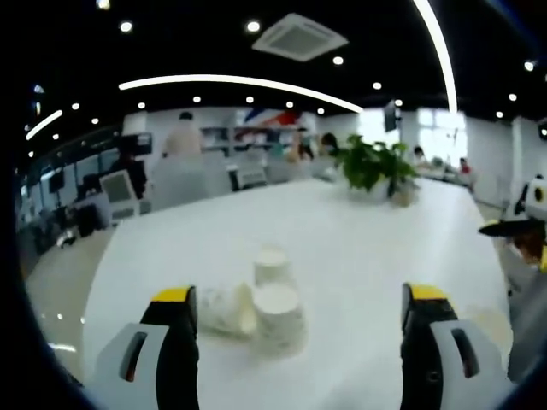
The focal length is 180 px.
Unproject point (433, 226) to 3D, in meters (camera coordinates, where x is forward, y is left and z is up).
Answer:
(0.487, -0.488, -0.058)

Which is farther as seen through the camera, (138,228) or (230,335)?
(138,228)

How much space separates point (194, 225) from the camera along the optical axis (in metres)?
0.565

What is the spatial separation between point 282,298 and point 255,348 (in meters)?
0.094

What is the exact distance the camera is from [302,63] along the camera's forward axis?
9.780 feet

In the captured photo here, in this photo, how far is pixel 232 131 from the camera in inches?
184.50

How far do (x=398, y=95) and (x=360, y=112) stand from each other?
1.657 m

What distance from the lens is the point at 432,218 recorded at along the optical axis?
56.1cm

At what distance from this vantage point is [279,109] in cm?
546.9

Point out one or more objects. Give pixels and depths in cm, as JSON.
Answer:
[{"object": "tipped cup", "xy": [224, 309], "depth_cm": 18.4}, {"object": "upright cup", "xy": [279, 314], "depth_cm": 15.3}, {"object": "table", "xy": [367, 248], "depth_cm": 41.1}, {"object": "potted plant", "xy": [373, 165], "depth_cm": 67.3}]

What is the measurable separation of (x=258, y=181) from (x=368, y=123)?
172.75 inches

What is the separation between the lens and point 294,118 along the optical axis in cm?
586.2

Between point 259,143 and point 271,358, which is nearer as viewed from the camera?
point 271,358

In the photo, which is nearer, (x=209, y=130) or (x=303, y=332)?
(x=303, y=332)

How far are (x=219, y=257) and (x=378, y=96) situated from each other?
5.652 metres

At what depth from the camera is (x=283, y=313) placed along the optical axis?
154 mm

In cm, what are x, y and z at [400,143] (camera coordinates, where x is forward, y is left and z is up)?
(67.1, -48.4, 29.4)

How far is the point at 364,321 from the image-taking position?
0.700 ft
